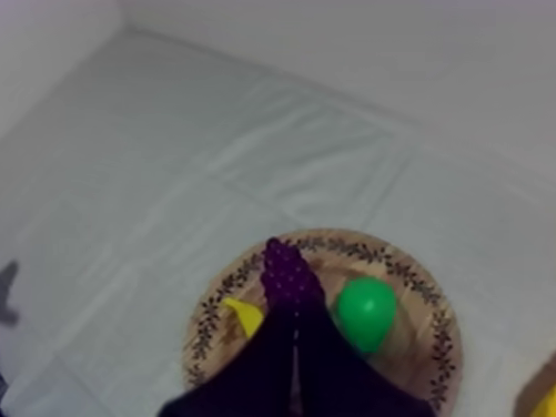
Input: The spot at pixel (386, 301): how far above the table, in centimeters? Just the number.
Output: 6.1
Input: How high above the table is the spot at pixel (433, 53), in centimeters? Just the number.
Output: 11.5
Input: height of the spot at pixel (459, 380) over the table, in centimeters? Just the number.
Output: 1.6
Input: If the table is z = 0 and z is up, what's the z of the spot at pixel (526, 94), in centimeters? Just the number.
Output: 11.1
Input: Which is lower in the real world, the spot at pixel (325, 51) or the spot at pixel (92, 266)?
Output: spot at pixel (92, 266)
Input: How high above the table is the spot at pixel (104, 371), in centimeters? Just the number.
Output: 0.0
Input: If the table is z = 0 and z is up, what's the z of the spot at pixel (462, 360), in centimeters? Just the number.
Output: 1.7
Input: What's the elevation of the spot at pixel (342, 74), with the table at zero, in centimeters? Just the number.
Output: 3.1
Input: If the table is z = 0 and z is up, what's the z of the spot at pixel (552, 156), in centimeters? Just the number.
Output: 3.9
